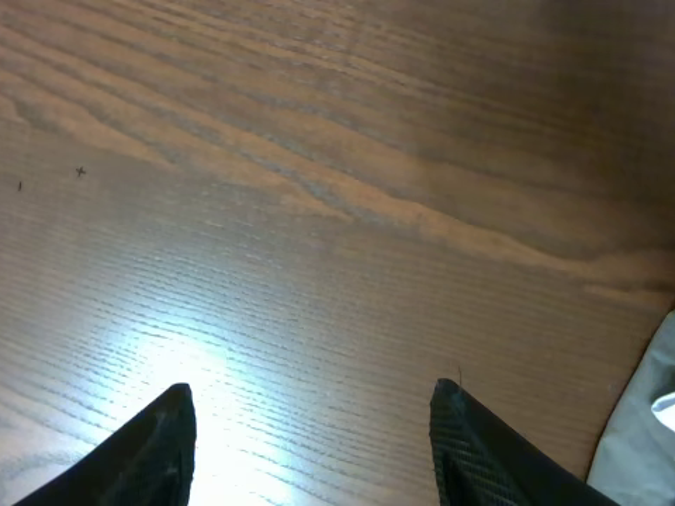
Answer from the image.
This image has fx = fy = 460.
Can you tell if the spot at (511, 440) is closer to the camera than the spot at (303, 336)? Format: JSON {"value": true}
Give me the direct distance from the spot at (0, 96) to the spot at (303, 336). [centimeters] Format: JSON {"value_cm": 22.7}
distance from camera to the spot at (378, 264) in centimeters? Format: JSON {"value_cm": 26.7}
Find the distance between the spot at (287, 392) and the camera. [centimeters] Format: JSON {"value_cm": 27.1}
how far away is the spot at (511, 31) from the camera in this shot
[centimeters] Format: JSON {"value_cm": 26.0}
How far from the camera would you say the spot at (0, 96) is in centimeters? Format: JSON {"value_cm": 25.4}
